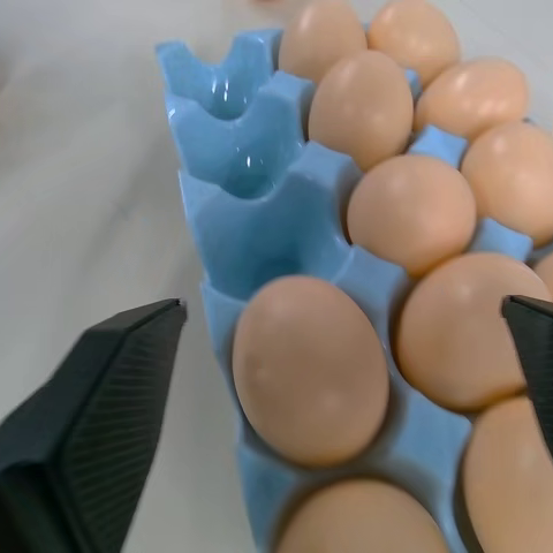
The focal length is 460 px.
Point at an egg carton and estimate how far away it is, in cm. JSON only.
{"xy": [282, 224], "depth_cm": 16.1}
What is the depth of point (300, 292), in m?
0.115
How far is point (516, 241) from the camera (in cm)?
14.8
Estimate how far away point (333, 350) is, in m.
0.109
